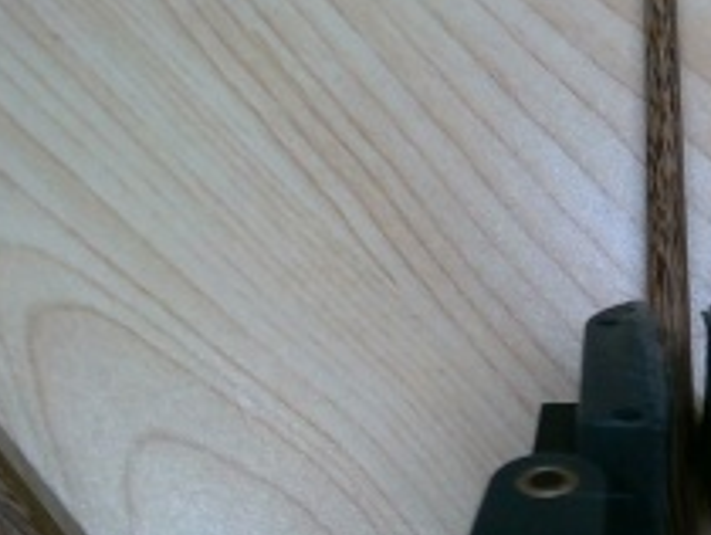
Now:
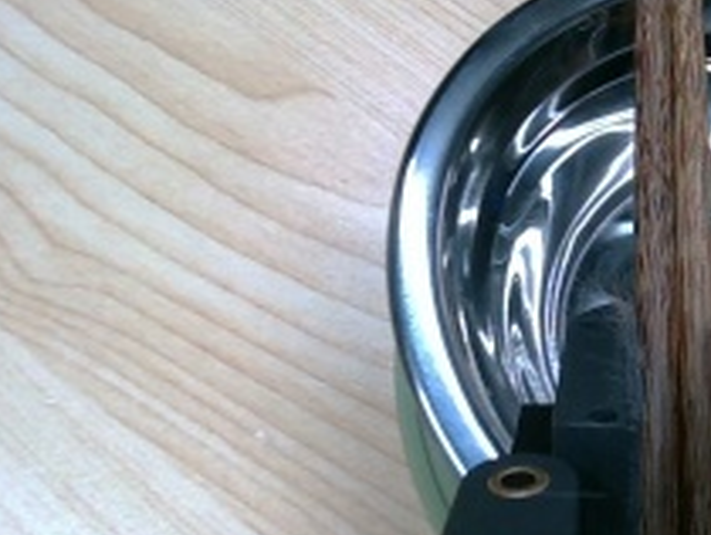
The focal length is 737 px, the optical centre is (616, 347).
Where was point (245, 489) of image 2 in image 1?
out of view
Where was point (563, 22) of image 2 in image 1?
out of view
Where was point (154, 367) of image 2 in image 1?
out of view
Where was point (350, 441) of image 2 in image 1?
out of view
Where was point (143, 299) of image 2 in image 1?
out of view
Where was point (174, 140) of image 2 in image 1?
out of view
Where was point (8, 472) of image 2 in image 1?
out of view
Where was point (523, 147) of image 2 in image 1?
out of view
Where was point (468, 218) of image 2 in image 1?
out of view
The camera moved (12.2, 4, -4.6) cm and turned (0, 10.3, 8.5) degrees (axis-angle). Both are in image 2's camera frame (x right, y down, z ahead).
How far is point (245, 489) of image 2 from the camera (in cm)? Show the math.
Same point in image 1: out of view, so can't triangulate
Depth by eye ≈ 14.2 cm
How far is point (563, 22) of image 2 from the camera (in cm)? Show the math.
Same point in image 1: out of view, so can't triangulate
Depth by eye ≈ 13.4 cm
